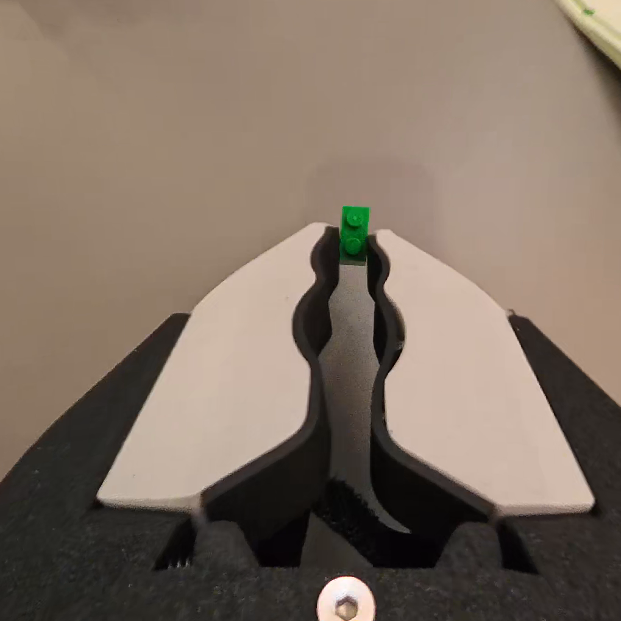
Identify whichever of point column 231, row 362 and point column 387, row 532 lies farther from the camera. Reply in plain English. Point column 387, row 532 is the farther one.
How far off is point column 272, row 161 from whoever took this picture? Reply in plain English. Looks like 181 millimetres.
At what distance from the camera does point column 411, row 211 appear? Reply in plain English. About 176 millimetres from the camera.
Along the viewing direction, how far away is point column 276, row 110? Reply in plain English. About 185 millimetres from the camera.
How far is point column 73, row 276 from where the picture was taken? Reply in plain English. Depth: 173 millimetres.
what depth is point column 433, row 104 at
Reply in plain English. Close to 184 millimetres.
